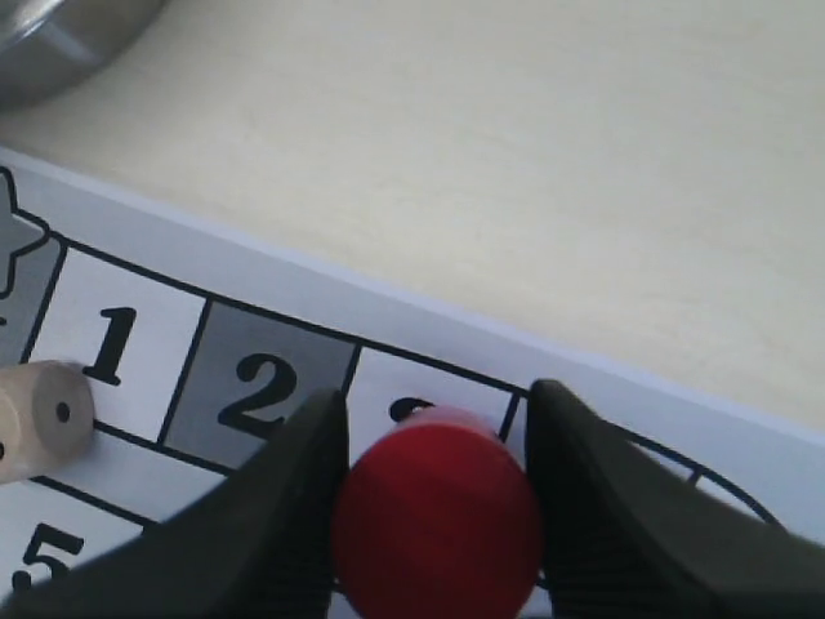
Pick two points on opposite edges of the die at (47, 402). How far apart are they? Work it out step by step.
True size ≈ 2.8 cm
Opposite edges: (47, 361), (47, 472)
Size in the image = 472 - 361 = 111 px
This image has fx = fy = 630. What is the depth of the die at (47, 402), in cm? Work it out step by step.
Distance = focal length × true size / size in the image = 630 × 2.8 / 111 = 15.9 cm
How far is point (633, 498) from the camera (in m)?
0.075
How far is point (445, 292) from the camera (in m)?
0.180
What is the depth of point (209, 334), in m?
0.184
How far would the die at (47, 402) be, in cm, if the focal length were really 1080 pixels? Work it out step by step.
Distance = focal length × true size / size in the image = 1080 × 2.8 / 111 = 27.2 cm
